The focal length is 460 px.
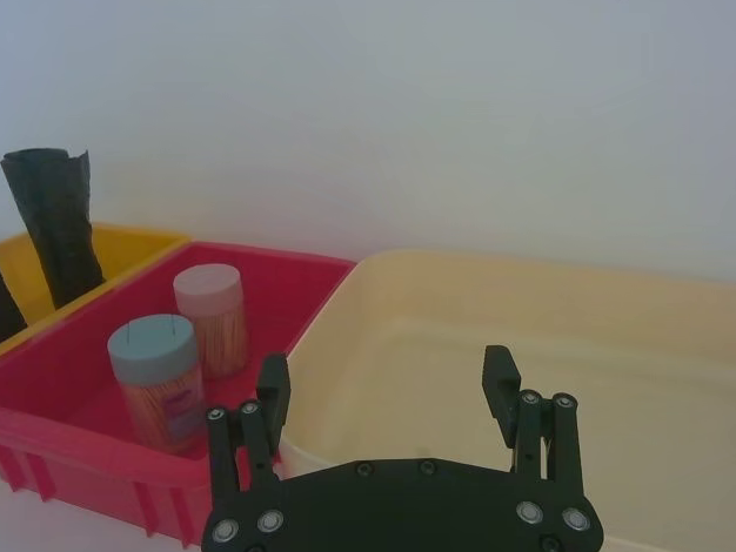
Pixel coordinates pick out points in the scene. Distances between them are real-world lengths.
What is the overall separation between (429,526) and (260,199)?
0.396 m

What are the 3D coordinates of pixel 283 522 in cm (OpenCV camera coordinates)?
(-1.9, 5.5, 10.3)

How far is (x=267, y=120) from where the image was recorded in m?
0.415

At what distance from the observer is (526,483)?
110 mm

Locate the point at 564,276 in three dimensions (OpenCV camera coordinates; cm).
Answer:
(16.0, 0.0, 37.5)

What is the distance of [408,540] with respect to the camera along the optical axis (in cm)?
9.8

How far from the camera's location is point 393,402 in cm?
35.2

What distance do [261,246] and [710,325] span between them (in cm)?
40.1

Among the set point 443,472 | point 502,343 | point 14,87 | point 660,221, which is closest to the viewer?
point 443,472

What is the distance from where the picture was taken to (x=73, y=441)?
9.19 inches

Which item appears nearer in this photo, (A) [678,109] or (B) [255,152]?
(A) [678,109]

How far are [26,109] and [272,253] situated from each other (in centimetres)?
32.4

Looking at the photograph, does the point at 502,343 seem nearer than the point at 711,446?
No

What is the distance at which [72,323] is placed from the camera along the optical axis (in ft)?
1.061

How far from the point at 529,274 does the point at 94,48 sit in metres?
0.450

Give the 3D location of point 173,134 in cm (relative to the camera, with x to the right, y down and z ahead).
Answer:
(-19.2, -14.0, 45.4)

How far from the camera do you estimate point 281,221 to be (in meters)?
0.459

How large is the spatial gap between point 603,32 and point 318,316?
0.268 metres

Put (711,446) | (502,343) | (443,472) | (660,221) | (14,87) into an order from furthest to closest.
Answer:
1. (14,87)
2. (502,343)
3. (660,221)
4. (711,446)
5. (443,472)

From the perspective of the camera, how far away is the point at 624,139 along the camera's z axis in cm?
32.9

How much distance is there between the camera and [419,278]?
0.415 m

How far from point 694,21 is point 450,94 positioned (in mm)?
157

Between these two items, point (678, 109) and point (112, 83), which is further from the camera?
point (112, 83)
